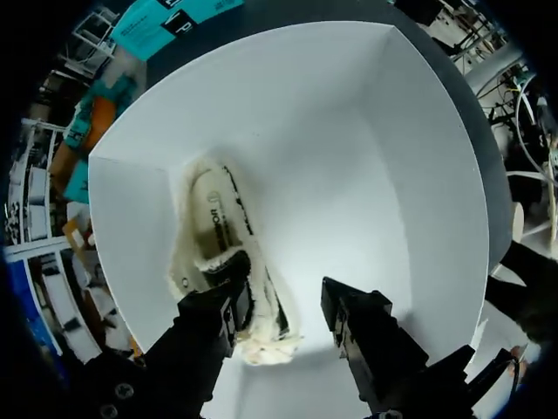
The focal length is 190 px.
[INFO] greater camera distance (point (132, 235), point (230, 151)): point (230, 151)
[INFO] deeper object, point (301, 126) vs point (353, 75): point (301, 126)
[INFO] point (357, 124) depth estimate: 210 millimetres
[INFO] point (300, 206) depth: 215 millimetres
